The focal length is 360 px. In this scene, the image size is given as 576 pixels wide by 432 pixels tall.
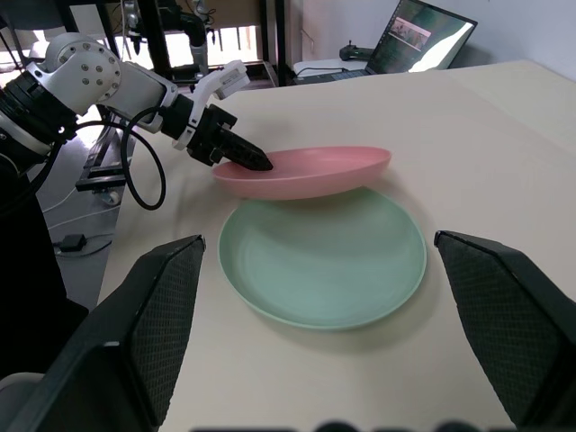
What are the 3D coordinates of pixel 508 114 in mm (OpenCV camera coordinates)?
(348, -157, 542)

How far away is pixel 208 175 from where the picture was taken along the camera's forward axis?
1.431ft

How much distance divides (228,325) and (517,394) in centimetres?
23.7

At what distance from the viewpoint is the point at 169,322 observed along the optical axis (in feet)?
0.243

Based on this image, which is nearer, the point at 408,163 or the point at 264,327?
the point at 264,327

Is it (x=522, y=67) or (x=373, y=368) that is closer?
(x=373, y=368)

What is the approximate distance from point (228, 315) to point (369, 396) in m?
0.122

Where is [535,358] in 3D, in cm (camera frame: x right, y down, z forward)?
(4.6, 2.6, 6.4)

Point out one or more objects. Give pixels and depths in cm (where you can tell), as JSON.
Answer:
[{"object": "green plate", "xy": [325, 256], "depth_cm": 33.1}, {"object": "pink plate", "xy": [310, 171]}]

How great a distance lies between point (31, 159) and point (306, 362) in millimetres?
298

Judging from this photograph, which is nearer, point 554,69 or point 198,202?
point 198,202

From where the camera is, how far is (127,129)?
34.2 cm

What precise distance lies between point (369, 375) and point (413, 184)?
0.788 ft

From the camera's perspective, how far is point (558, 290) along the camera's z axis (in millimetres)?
67

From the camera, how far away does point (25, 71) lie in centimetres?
30.9

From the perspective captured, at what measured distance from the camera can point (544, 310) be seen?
62 millimetres

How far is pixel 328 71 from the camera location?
1066mm

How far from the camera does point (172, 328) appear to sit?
0.249 ft
